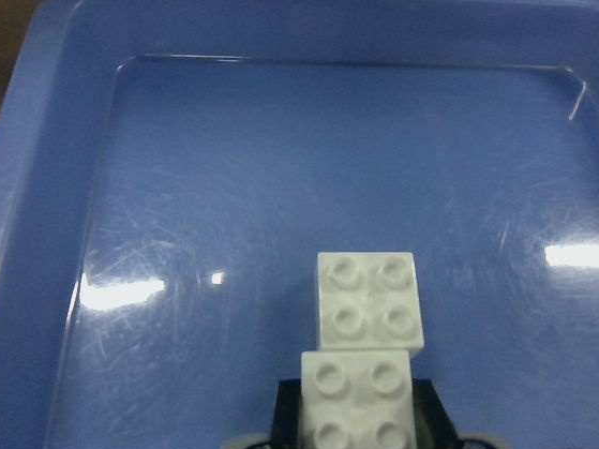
Q1. Which object lies further away from the lens, the spot at pixel (94, 334) or the blue tray at (240, 188)?
A1. The blue tray at (240, 188)

Q2. Where along the depth axis is the spot at pixel (276, 18), counting from the camera? Round it.
A2. 22cm

Q3. Compare the depth of the spot at pixel (115, 244) and the spot at pixel (346, 342). Which is farther?
A3. The spot at pixel (115, 244)

Q4. Say how far the spot at pixel (346, 342) is from the blue tray at (240, 188). Round it.
A4. 8cm

Q5. Is the spot at pixel (243, 237) at a shallower depth than the spot at pixel (481, 409)?
A5. Nope

Q6. Find the real distance, not the image one, between the spot at pixel (115, 244) and the spot at pixel (276, 18). Round it.
A6. 12cm

